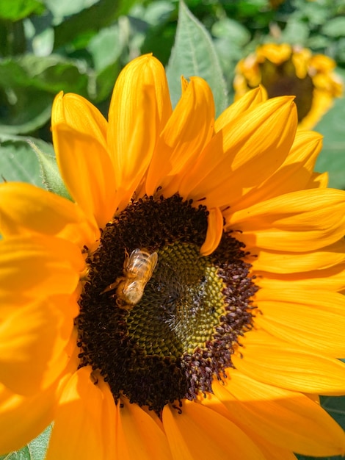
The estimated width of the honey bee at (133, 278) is 0.6 centimetres.
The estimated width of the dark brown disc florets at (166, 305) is 5.3 centimetres.
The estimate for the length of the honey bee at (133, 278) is 1.5 centimetres.
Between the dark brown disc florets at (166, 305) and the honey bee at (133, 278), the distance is 2.2 centimetres.
